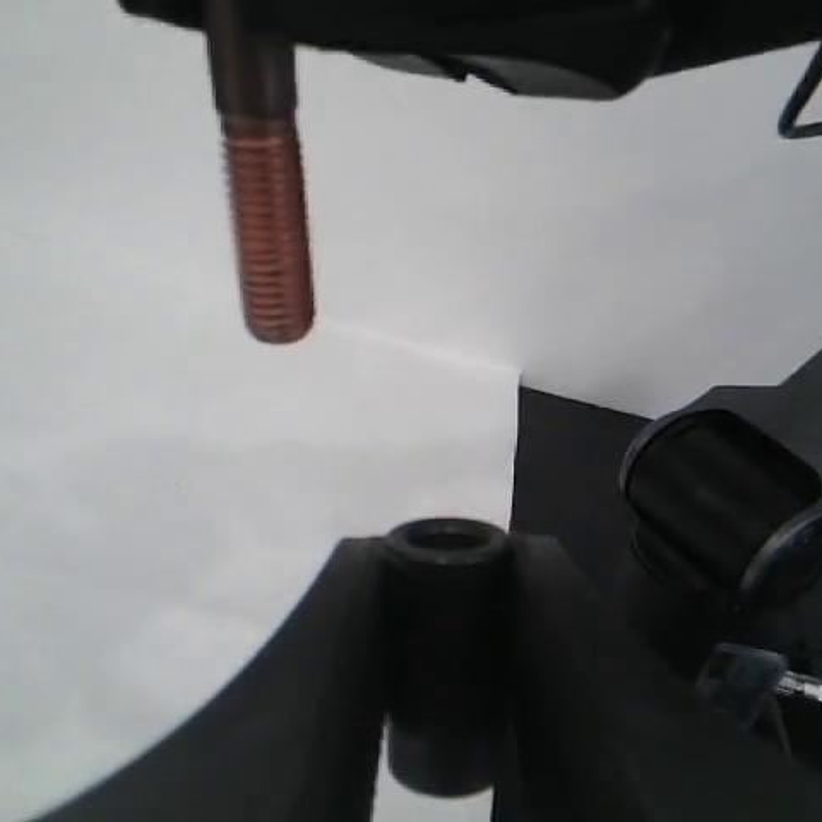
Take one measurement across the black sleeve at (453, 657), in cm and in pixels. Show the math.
Real size ≈ 1.5 cm
Opposite edges: (389, 657), (507, 657)
Apparent size = 507 − 389 = 118 px
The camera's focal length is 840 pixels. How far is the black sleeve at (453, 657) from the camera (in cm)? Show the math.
Depth = focal length × real size ÷ apparent size = 840 × 1.5 ÷ 118 = 10.7 cm
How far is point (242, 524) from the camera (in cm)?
51.5
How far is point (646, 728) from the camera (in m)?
0.07
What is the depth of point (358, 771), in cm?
9.1
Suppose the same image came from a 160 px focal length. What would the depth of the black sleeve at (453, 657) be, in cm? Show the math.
Depth = focal length × real size ÷ apparent size = 160 × 1.5 ÷ 118 = 2.0 cm
